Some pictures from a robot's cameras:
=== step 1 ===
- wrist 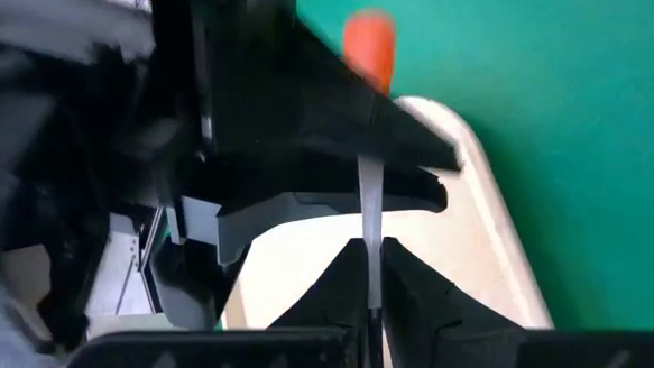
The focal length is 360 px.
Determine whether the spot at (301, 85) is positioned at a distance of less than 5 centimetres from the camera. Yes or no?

No

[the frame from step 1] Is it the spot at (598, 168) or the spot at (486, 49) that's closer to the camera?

The spot at (598, 168)

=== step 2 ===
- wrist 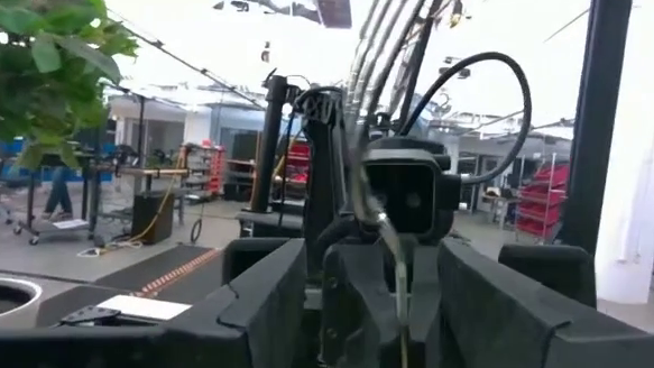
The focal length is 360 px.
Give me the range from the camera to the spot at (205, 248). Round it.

Approximately 404 centimetres

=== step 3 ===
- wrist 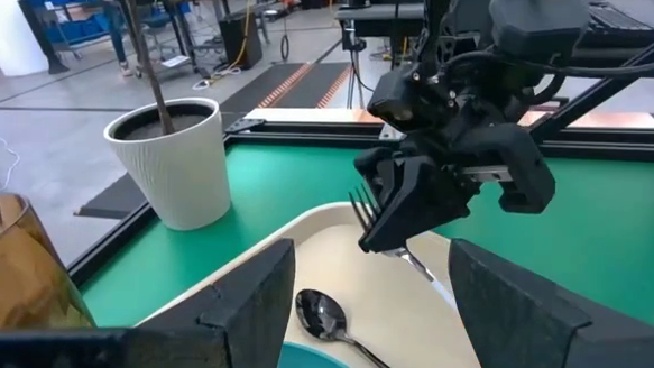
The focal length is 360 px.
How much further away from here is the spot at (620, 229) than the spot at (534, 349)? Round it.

Approximately 33 centimetres

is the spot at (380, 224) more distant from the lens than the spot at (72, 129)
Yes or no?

No

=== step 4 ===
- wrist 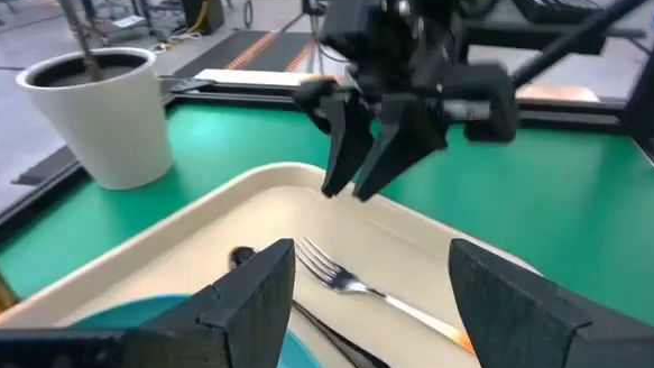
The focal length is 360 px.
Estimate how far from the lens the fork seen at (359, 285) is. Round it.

Approximately 33 centimetres

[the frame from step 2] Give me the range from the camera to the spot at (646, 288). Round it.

Approximately 331 centimetres

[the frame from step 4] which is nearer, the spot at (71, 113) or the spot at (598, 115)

The spot at (71, 113)

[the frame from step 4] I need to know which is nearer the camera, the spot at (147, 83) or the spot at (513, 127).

The spot at (513, 127)

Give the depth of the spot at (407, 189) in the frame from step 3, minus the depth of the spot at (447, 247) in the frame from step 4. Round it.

-6 centimetres

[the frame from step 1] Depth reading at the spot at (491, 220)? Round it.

Approximately 21 centimetres

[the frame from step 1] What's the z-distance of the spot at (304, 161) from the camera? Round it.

Approximately 14 centimetres

